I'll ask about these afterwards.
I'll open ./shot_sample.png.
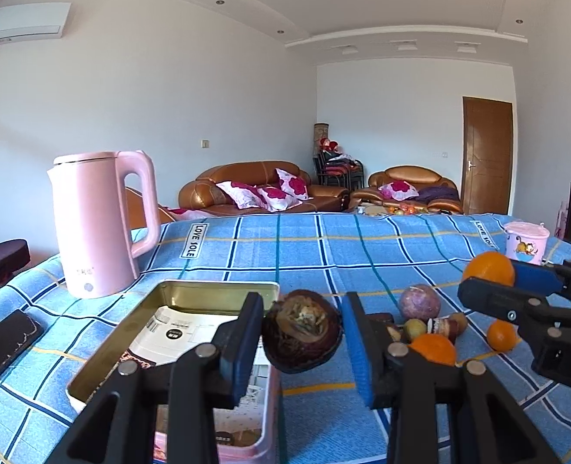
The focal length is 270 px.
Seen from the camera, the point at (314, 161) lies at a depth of 428 centimetres.
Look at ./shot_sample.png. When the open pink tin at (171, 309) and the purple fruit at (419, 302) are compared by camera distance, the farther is the open pink tin.
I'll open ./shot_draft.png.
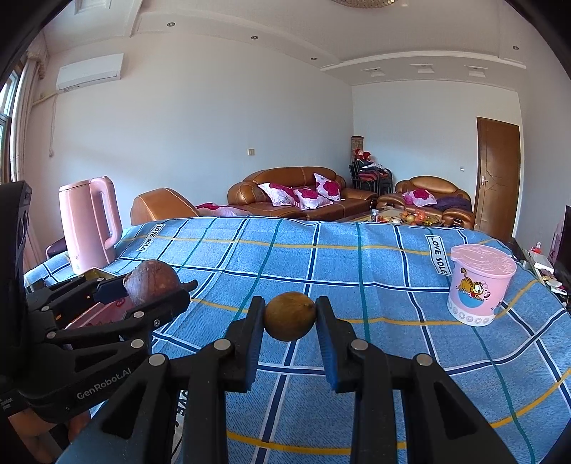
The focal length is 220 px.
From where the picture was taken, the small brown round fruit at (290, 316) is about 10 centimetres away.
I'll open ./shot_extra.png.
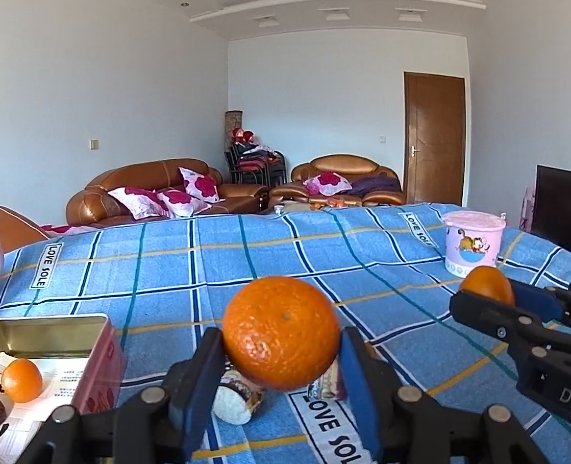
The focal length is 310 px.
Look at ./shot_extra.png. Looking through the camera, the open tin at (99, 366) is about 17 centimetres away.
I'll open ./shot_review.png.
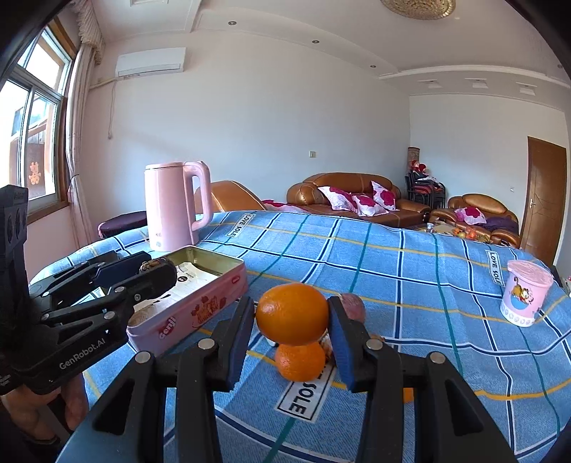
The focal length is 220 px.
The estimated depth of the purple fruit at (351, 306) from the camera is 23 centimetres.
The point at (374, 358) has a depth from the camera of 6 centimetres.
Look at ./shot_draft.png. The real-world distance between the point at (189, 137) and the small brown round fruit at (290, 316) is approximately 263 centimetres.
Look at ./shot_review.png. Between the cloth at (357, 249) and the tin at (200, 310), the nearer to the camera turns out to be the tin.
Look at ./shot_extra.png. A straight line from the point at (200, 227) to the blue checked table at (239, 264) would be 10 centimetres long.
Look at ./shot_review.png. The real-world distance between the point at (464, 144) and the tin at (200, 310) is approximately 452 centimetres.
